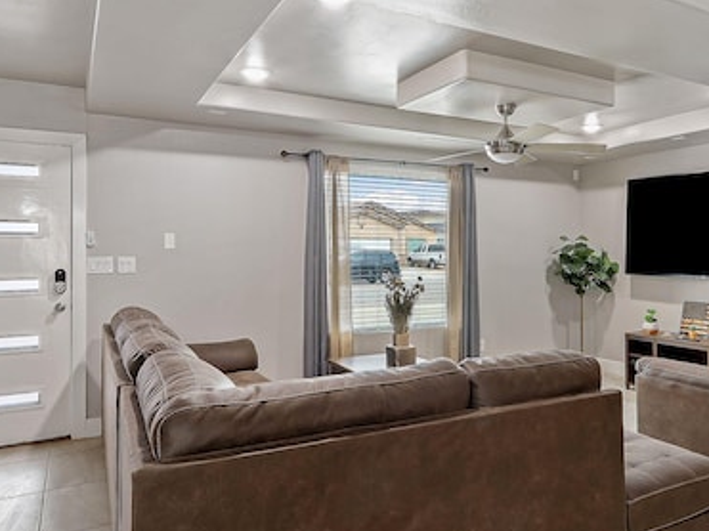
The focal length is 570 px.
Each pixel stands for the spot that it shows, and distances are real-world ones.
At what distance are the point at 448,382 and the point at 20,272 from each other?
367 cm

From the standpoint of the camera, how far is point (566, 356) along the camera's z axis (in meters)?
2.12

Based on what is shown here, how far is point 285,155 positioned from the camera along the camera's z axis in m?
5.21

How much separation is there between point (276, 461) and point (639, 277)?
557 cm

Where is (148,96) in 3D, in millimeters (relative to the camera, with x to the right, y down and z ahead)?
(-1390, -1161, 3965)

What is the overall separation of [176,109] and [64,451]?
8.33ft

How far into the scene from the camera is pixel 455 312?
19.7ft

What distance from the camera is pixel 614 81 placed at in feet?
13.2

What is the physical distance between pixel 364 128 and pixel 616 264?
3.33 meters

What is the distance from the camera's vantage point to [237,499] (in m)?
1.54

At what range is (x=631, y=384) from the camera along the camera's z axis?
5671 millimetres

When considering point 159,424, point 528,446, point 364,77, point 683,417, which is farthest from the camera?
point 364,77

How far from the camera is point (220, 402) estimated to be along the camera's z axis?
162 centimetres

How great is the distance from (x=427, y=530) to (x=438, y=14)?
2065 millimetres

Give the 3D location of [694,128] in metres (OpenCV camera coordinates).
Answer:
(3.02, -1.21, 4.73)

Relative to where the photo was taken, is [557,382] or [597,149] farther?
[597,149]

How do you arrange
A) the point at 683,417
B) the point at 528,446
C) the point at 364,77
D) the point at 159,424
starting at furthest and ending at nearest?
1. the point at 364,77
2. the point at 683,417
3. the point at 528,446
4. the point at 159,424

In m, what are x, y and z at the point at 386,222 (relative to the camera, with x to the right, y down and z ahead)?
(0.35, -0.45, 5.78)

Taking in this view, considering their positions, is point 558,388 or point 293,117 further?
point 293,117

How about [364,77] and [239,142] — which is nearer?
[364,77]

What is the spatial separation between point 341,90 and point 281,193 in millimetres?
1218

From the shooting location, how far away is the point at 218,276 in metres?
4.98

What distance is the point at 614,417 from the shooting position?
6.68ft
